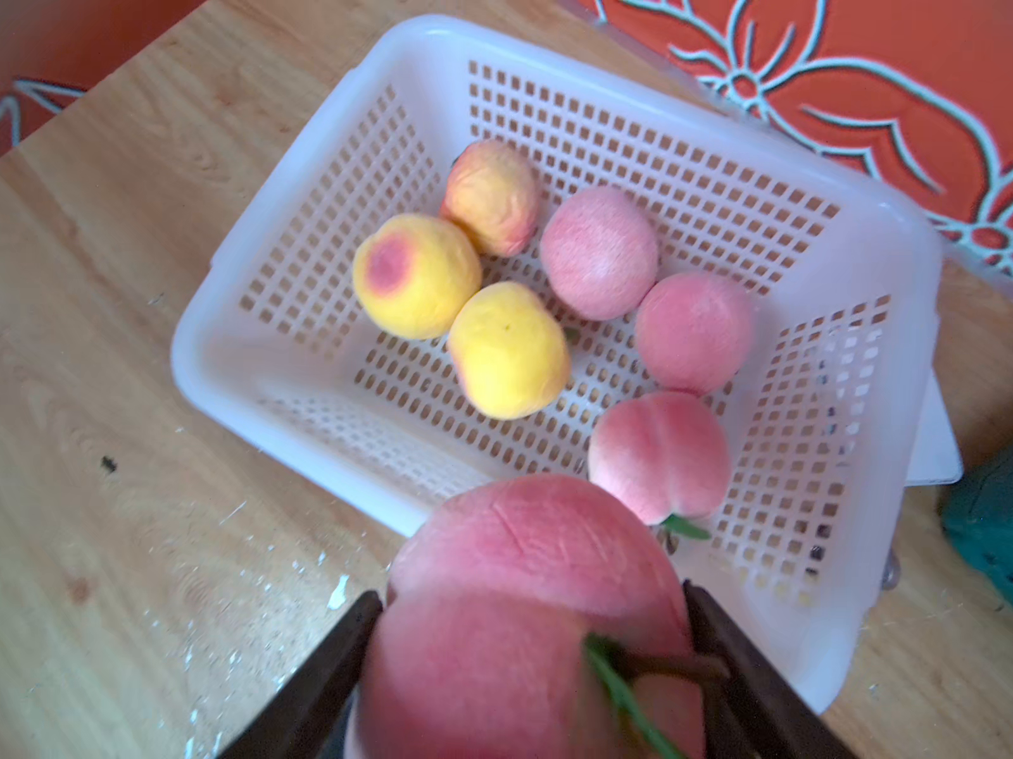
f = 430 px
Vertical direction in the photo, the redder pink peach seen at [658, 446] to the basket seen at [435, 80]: up.
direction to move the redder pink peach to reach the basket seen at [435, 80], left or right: left
